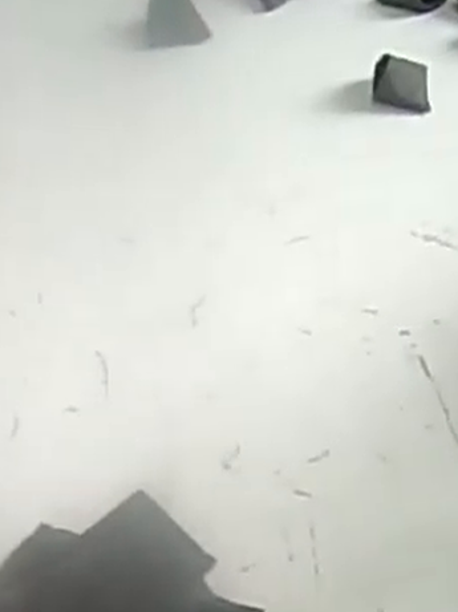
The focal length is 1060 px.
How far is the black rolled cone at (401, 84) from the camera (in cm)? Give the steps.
Edge pixels: (401, 57), (401, 110)
Actual size: about 3.4 cm
Size in the image = 110 - 57 = 53 px
Distance = focal length * actual size / size in the image = 1060 * 3.4 / 53 = 68.0 cm
